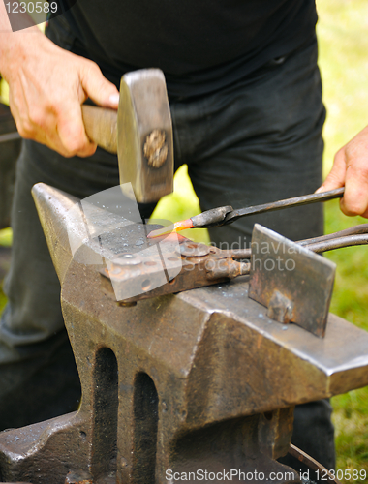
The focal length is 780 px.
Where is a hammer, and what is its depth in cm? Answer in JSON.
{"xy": [138, 135], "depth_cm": 80.7}
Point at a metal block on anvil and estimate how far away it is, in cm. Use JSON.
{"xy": [291, 281], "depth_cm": 77.9}
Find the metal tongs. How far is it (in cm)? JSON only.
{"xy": [233, 215], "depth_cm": 94.3}
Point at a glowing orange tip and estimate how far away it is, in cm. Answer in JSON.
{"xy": [171, 228], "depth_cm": 89.0}
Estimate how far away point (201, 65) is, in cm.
114.7
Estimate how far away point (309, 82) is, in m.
1.228
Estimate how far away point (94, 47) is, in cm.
116.0
